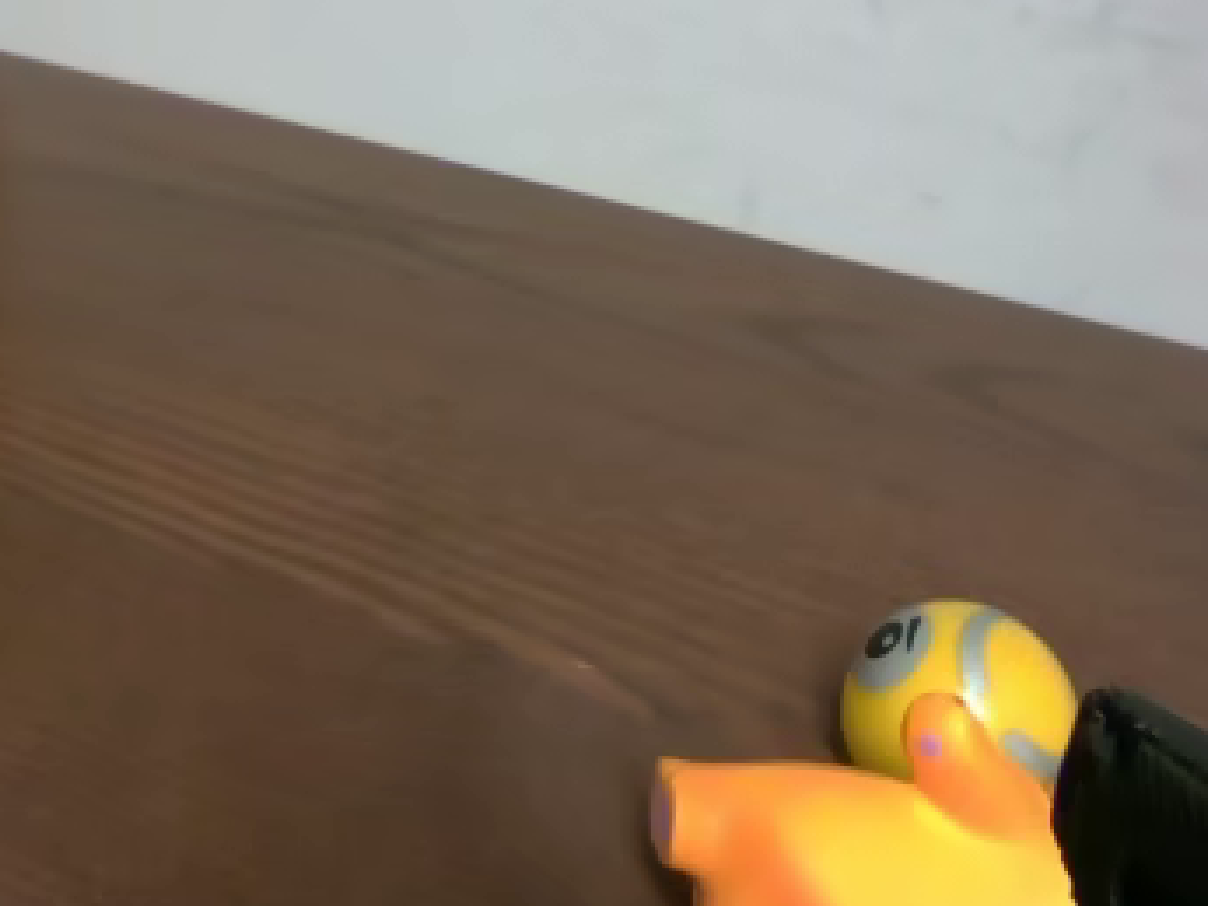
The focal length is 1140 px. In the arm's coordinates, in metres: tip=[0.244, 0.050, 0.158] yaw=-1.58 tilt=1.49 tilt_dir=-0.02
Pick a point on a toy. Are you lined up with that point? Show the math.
Toy: pixel (880, 876)
Spot straight below the gripper: below the image
Offset right in the image ≈ 0.086 m
Offset up in the image ≈ 0.069 m
Image right, in the arm's axes = (cos(yaw), sin(yaw)) = (cos(-1.58), sin(-1.58)) = (-0.009, -1.000)
Image up, in the arm's axes = (-sin(yaw), cos(yaw)) = (1.000, -0.009)
Move = offset right * image right + offset up * image up = 0.086 * (-0.009, -1.000) + 0.069 * (1.000, -0.009) = (0.068, -0.087) m
Goal = tip + move = (0.244, 0.050) + (0.068, -0.087) = (0.312, -0.037) m
Length of the move = sqrt(0.068^2 + (-0.087)^2) = 0.110 m
Lined up (within 0.02 m)? 0.110 >= 0.02, so no
